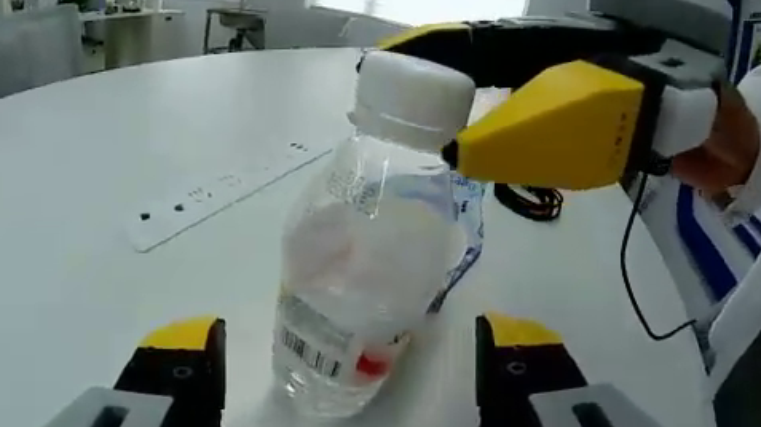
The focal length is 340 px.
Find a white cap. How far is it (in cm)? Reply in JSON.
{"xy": [414, 101], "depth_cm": 7.6}
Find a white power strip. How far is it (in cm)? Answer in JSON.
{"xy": [158, 220], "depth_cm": 25.8}
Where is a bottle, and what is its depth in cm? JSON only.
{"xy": [367, 244], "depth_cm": 8.8}
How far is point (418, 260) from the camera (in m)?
0.091
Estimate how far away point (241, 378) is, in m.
0.160
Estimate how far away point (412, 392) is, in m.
0.172
